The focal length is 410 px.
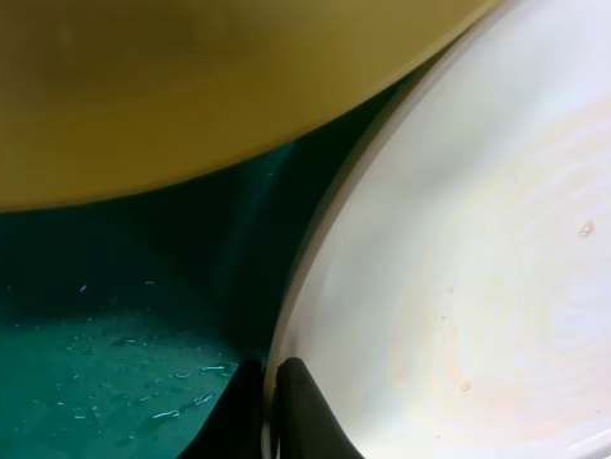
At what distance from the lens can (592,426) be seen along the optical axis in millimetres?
158

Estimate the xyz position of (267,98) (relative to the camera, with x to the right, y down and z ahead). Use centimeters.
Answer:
(-0.7, -2.3, 7.2)

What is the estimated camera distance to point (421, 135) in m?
0.09

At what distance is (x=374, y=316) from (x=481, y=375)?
48 mm

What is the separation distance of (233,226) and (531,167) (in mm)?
70

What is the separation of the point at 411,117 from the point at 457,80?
0.42 inches

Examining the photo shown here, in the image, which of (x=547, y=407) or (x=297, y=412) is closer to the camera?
(x=297, y=412)

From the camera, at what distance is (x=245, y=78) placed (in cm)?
6.9

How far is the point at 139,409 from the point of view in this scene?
0.10m

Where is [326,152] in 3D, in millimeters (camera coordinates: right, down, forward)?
(4, -15, 82)

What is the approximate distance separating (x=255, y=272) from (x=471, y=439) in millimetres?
101

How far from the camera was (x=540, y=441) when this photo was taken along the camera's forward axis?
15.2 centimetres

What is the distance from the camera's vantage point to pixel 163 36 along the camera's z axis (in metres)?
0.06

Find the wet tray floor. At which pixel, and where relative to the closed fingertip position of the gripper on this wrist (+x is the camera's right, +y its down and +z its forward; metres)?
[54, 318], offset (-0.042, -0.016, -0.015)

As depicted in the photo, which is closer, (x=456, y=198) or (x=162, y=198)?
(x=162, y=198)

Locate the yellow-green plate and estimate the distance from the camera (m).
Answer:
(117,88), 0.065 m

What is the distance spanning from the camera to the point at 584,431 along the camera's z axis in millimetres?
158

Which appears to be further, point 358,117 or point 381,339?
point 381,339

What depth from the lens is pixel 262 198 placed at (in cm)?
8.2
